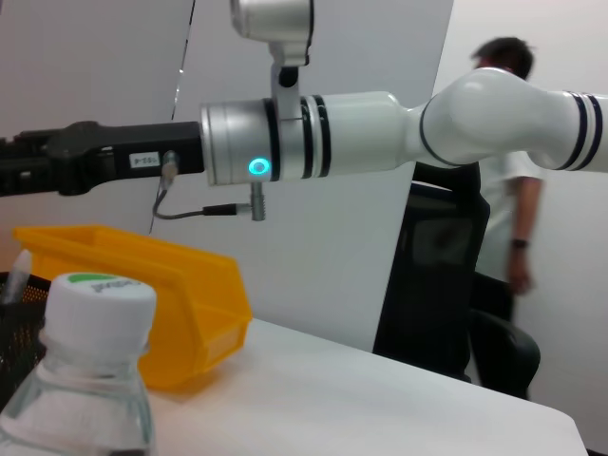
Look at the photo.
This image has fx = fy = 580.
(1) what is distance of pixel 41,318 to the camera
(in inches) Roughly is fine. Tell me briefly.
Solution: Maybe 15 inches.
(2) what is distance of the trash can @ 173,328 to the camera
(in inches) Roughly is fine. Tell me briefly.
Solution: Maybe 21 inches.
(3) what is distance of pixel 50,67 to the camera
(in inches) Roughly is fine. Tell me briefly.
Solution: Maybe 25 inches.
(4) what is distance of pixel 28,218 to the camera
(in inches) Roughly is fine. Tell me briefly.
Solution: Maybe 26 inches.
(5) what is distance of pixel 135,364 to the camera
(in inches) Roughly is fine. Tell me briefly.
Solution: Maybe 7 inches.
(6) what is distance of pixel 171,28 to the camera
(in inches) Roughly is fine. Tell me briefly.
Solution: Maybe 34 inches.
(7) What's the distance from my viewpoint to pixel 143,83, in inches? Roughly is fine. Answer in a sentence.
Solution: Pixel 143,83 sits about 32 inches away.
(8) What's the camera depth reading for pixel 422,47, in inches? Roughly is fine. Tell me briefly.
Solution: 34 inches.
